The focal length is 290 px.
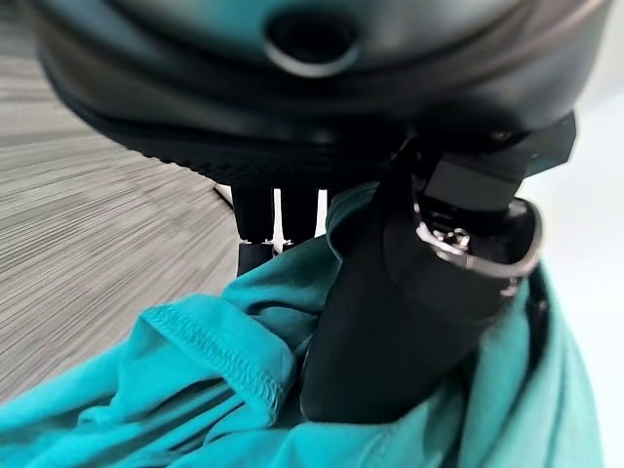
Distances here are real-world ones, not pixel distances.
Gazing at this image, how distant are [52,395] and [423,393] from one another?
14.6 cm

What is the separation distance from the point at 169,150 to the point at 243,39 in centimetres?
3.2

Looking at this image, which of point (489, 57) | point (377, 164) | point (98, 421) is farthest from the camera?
point (98, 421)

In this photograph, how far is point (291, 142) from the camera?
0.060 meters

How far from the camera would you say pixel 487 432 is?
0.074 metres

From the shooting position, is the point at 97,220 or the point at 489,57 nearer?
the point at 489,57

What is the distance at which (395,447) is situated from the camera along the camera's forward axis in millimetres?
78

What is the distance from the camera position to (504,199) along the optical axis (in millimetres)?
62

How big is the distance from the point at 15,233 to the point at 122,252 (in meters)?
0.183

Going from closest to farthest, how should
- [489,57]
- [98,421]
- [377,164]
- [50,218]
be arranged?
[489,57] < [377,164] < [98,421] < [50,218]

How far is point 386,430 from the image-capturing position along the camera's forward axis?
81 millimetres

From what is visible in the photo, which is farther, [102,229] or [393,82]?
[102,229]

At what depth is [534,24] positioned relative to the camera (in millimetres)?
42

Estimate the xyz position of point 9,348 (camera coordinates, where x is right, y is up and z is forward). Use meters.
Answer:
(-0.495, -0.161, 0.452)

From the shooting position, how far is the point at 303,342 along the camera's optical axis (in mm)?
95

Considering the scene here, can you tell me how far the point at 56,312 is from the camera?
0.527 metres

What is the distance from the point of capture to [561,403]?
0.074 m

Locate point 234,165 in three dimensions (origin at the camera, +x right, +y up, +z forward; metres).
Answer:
(-0.022, 0.019, 0.072)

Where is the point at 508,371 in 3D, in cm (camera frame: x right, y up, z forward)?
(4.8, -3.3, 7.8)

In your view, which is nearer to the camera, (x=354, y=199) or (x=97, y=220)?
(x=354, y=199)

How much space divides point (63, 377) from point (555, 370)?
7.08 inches

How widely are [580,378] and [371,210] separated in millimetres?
72
